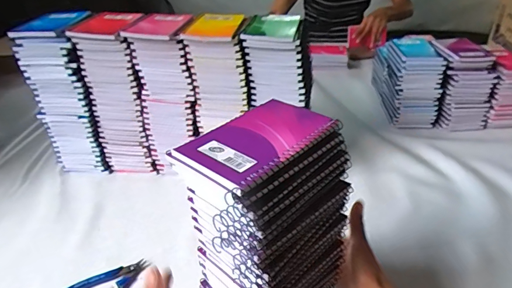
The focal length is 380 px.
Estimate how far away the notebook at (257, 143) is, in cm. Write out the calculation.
Edge pixels: (205, 177), (328, 116)
Real size ≈ 11.9 cm
Size in pixels = sqrt((328 - 205)^2 + (177 - 116)^2) = 137 px
Distance = focal length * real size / size in pixels = 380 * 11.9 / 137 = 33.0 cm
